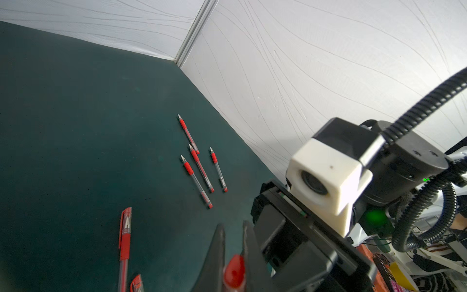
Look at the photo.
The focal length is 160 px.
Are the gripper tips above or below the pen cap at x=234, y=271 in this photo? above
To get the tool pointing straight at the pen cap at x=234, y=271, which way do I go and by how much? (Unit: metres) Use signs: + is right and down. +0.001, +0.002
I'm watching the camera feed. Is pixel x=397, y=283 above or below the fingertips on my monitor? below
